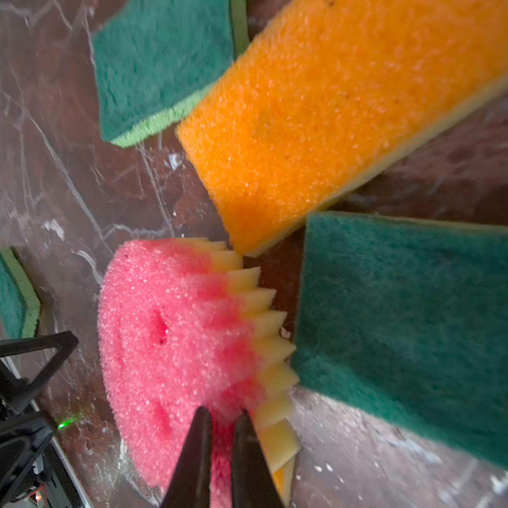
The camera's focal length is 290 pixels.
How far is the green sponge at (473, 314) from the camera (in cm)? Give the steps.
Real size ~ 6.6 cm
Edges: (462, 448), (481, 226)
Size in the image = sqrt((481 - 462)**2 + (448 - 226)**2) = 223 px
Distance from the camera = focal length * real size / size in the image = 290 * 6.6 / 223 = 8.6 cm
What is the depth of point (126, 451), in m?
0.255
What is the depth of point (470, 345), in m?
0.089
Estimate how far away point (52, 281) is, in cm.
32.3
